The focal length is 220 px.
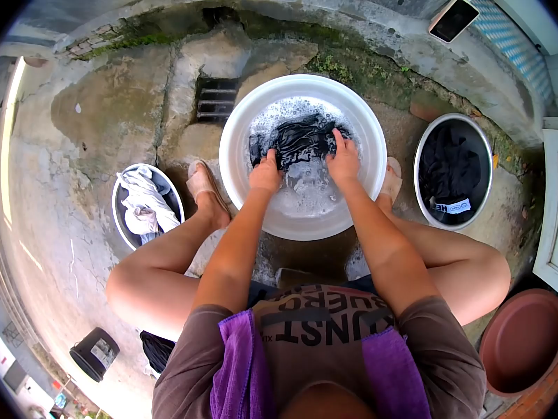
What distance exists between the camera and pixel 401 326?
8.47 inches

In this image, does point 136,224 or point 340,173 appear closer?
point 340,173

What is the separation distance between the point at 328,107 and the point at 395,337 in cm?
52.0

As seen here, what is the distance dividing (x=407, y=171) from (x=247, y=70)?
0.639 metres

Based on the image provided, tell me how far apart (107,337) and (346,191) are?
5.887 ft

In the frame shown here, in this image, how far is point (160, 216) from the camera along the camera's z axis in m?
0.668

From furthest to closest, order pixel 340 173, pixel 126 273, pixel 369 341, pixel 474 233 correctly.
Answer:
pixel 474 233
pixel 340 173
pixel 126 273
pixel 369 341

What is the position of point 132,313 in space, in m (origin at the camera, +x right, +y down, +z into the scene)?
(-0.260, 0.181, 0.282)

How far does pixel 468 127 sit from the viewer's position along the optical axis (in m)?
0.510

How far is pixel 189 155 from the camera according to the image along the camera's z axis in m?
0.721

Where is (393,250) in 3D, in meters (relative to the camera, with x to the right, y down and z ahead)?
(0.191, 0.069, 0.318)

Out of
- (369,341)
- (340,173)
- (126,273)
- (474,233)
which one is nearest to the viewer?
(369,341)

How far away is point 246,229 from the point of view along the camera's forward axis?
400mm

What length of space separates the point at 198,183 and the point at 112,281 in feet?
1.473

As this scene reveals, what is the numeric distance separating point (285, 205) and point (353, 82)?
440mm

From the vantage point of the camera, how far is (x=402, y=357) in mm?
140

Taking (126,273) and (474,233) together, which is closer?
(126,273)

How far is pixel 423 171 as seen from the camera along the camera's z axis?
573 mm

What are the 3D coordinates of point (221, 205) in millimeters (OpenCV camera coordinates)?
(-192, -13, 697)

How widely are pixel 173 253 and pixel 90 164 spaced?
2.879 feet

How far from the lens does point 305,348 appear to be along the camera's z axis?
21.2cm

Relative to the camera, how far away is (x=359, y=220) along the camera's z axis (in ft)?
1.297

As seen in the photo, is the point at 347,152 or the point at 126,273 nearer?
the point at 126,273
